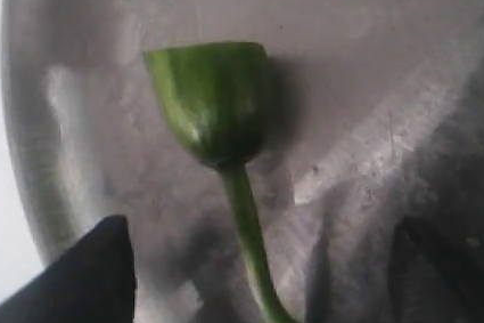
fingertip offset to the vegetable at (211, 87) (cm) = left: 1; up: 3; forward: 1
wrist frame vert delta from the tool axis to the plate at (432, 5) (cm) = up: 5
L/R of the plate at (432, 5) w.r.t. gripper = right
TCP to the plate at (432, 5) along tool axis (cm) = 3
